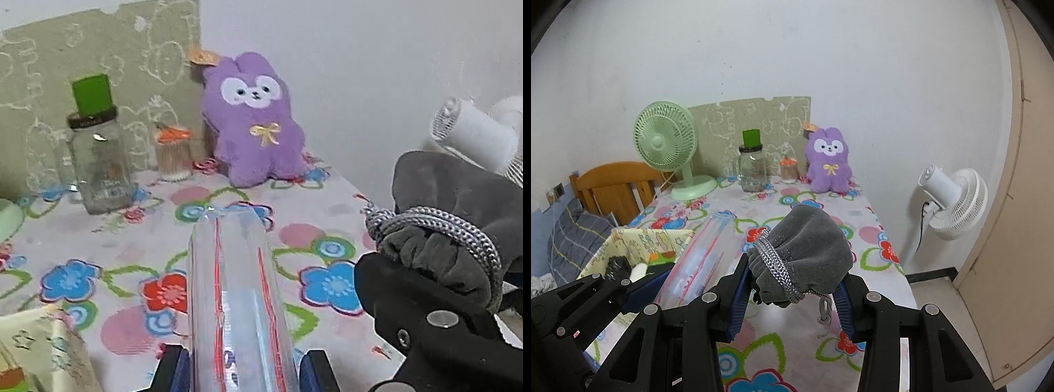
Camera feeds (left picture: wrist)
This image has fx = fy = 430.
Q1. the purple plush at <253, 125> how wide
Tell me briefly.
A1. Approximately 12.2cm.

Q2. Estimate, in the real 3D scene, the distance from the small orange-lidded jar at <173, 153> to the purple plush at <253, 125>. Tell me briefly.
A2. 12.8cm

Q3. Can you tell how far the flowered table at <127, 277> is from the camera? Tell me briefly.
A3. Around 44.3cm.

